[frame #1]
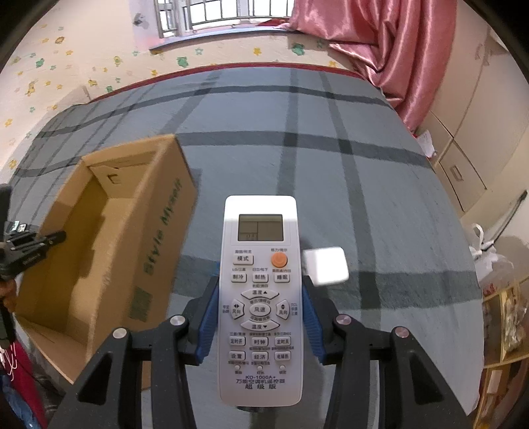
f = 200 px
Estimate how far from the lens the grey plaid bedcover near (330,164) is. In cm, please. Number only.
34.1
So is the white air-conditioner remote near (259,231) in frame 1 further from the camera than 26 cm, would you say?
No
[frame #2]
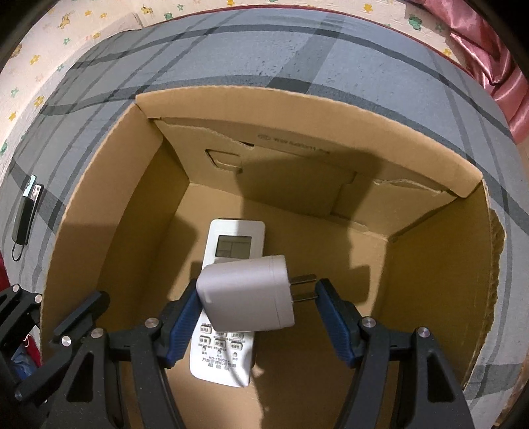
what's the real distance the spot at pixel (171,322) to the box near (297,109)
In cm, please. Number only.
10.7
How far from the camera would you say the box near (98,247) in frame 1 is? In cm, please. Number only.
26.7
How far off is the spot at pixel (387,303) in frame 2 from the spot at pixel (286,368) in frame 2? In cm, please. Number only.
9.7
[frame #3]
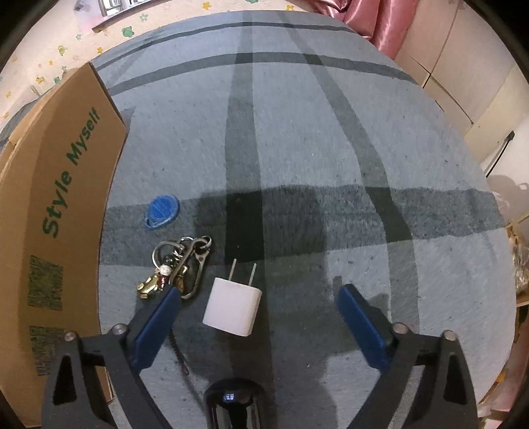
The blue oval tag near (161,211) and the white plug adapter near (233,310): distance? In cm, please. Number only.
9.4
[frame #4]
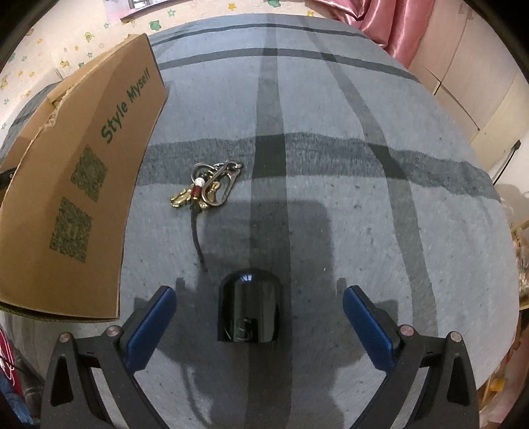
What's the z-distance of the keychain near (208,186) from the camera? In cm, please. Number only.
15.4
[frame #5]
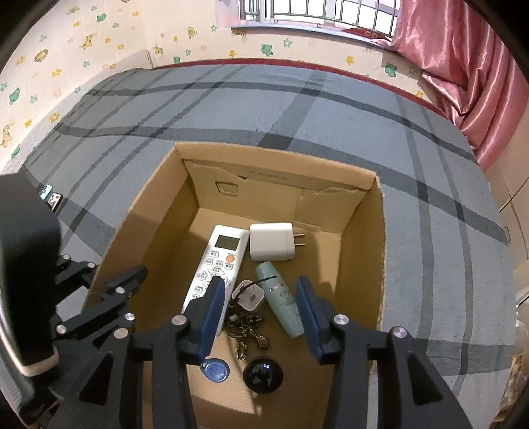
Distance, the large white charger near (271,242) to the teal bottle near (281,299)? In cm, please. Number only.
6.5
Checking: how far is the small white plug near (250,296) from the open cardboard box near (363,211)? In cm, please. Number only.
13.9
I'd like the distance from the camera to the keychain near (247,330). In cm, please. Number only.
19.3
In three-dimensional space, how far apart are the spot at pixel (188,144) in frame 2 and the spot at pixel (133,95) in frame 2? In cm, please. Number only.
32.2
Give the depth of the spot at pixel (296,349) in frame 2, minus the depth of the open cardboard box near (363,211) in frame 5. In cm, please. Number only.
-4.2
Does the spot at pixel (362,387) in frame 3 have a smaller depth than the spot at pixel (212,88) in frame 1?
Yes
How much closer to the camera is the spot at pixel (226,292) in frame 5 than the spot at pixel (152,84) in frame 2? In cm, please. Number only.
8.0
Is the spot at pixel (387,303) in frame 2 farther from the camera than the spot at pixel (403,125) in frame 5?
No
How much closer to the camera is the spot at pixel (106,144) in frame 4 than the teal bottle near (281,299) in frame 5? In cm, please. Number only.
7.7
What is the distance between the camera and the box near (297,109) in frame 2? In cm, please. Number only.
7.7
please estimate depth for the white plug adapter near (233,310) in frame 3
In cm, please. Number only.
10.3
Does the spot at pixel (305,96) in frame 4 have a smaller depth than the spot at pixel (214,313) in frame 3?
No
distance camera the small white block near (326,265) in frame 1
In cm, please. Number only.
22.2
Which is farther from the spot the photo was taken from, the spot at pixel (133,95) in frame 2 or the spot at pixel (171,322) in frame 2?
spot at pixel (133,95) in frame 2
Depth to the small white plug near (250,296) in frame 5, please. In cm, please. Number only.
19.2
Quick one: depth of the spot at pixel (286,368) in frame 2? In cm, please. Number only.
13.6
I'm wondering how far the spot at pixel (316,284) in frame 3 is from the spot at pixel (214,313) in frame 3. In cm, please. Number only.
6.6
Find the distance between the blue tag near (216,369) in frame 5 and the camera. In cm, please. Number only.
17.2
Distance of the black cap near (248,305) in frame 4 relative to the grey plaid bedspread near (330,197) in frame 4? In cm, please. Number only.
9.9
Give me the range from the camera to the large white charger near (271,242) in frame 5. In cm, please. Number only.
22.7
